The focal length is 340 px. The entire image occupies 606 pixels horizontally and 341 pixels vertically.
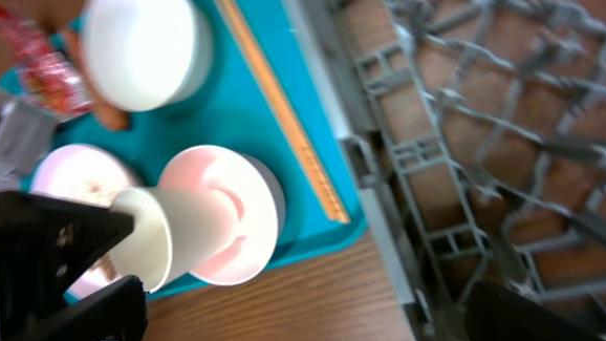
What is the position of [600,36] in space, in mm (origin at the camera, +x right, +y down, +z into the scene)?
(187, -84, 210)

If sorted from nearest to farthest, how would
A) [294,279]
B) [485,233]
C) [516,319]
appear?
1. [516,319]
2. [485,233]
3. [294,279]

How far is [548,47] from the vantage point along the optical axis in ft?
0.727

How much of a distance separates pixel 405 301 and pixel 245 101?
0.214 meters

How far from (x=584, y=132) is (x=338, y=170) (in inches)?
6.78

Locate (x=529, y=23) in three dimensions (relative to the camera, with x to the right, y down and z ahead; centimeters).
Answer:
(15.2, -9.8, 22.4)

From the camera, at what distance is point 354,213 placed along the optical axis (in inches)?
11.31

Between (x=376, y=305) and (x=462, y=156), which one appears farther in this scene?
(x=376, y=305)

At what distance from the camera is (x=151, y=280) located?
9.85 inches

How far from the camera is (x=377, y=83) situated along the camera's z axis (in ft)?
0.849

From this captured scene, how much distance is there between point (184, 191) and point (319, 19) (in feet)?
0.537

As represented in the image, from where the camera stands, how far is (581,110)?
22.0cm

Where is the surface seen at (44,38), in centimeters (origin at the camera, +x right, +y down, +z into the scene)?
(-27.5, -14.1, 36.0)

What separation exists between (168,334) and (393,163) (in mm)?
324

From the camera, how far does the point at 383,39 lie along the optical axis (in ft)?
0.866

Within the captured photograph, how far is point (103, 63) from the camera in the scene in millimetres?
310

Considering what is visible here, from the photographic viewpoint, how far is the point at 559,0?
21.5 cm

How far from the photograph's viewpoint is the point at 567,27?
0.698ft

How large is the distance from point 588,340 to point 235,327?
0.346m

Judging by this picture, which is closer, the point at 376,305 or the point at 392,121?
the point at 392,121

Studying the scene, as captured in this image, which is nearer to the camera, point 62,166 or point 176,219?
point 176,219

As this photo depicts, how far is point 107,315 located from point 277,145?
0.773 ft

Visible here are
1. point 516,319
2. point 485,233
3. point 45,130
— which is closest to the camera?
point 516,319
